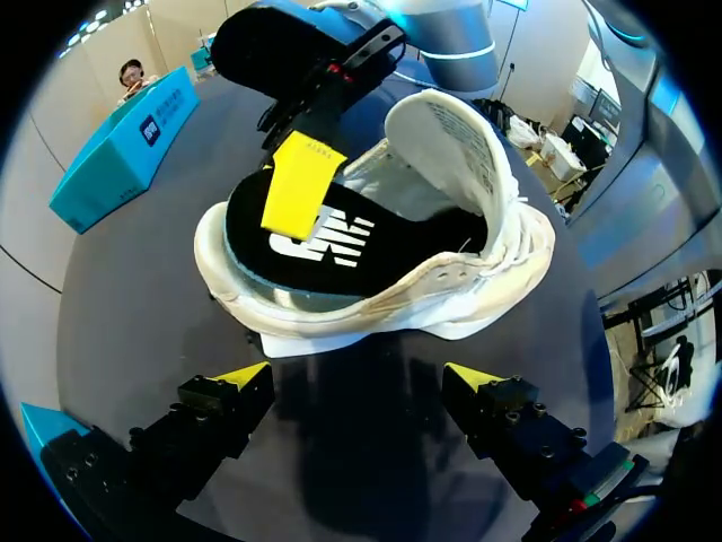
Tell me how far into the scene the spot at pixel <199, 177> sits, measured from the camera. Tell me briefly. Close to 27.2 cm.
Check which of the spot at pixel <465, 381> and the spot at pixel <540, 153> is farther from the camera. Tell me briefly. It's the spot at pixel <540, 153>.
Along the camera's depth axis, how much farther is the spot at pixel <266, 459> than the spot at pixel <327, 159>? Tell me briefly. Looks like 6.1 cm.
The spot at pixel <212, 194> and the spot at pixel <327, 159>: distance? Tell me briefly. Roughly 25.5 cm.
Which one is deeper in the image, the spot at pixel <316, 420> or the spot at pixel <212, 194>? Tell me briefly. The spot at pixel <212, 194>, it's more distant.
